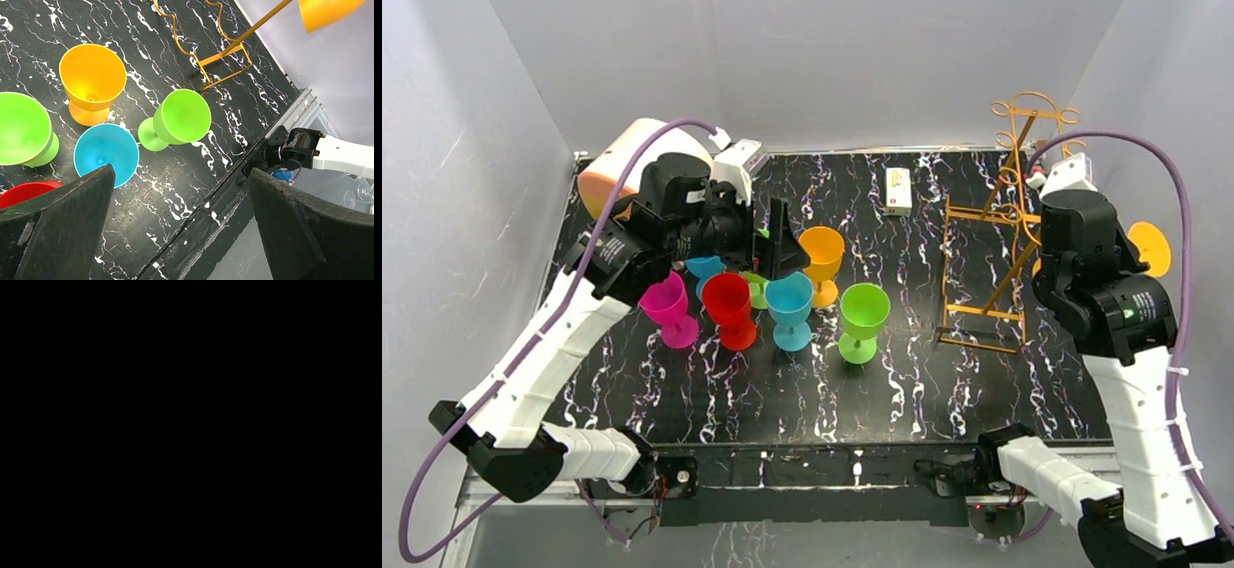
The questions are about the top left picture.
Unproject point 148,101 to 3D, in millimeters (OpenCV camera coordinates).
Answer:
(-74, -87, 500)

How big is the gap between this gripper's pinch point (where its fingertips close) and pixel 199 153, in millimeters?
388

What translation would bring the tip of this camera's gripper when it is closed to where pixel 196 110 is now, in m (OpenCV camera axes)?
(0.024, -0.070, 0.230)

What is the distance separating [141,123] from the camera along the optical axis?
0.486m

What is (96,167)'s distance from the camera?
0.400m

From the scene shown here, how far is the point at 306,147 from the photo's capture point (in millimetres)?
484

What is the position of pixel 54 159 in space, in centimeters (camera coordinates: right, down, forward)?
(-23.2, 3.1, 41.1)

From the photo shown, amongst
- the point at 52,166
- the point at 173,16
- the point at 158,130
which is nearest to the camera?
the point at 158,130

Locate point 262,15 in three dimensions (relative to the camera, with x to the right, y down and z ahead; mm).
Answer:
(233, -368, 663)

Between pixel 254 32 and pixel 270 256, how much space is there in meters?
0.693

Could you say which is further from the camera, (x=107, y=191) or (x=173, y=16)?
(x=173, y=16)

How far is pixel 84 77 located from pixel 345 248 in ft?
1.226

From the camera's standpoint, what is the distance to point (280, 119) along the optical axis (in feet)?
2.154

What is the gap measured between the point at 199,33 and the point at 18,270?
611 millimetres

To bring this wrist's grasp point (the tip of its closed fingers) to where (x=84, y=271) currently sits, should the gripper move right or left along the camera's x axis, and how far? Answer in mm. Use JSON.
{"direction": "left", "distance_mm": 44}

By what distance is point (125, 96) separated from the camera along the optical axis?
1.576 ft

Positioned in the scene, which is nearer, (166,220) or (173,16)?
(166,220)

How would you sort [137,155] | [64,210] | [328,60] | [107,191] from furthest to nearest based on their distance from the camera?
1. [328,60]
2. [137,155]
3. [107,191]
4. [64,210]

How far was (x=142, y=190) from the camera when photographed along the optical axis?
468mm

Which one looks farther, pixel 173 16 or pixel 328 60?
pixel 328 60

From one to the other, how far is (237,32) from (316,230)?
66.7cm

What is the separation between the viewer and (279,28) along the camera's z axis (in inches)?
25.96

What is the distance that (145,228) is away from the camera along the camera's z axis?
0.460m

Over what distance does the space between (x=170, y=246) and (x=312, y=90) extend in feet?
2.083

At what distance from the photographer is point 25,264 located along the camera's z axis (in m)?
0.068

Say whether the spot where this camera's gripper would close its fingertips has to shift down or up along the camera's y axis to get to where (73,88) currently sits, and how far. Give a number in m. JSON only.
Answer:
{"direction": "up", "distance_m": 0.100}

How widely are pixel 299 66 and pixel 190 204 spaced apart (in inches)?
21.30
